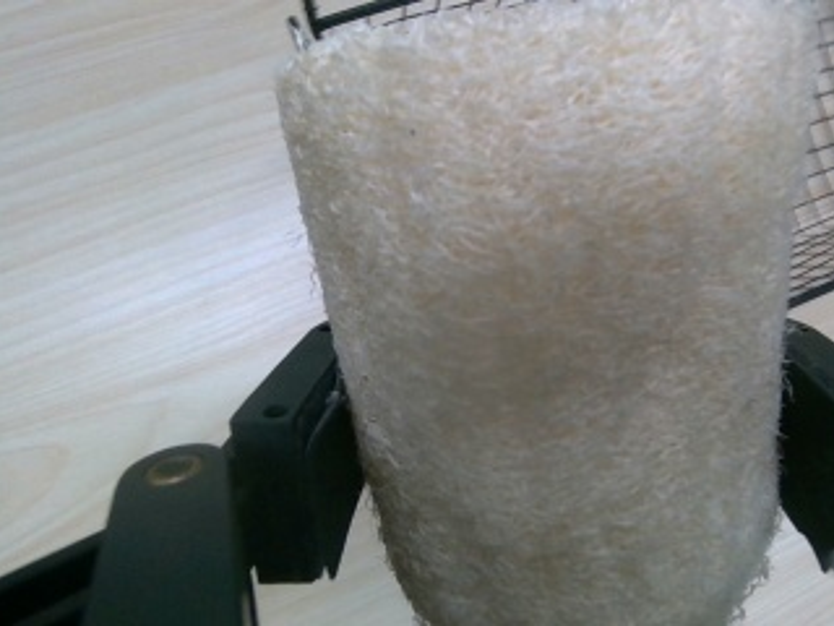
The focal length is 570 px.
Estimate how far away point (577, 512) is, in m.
0.064
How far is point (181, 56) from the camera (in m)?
0.240
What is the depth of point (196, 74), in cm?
24.2
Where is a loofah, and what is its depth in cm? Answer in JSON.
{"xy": [543, 301], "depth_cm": 5.6}
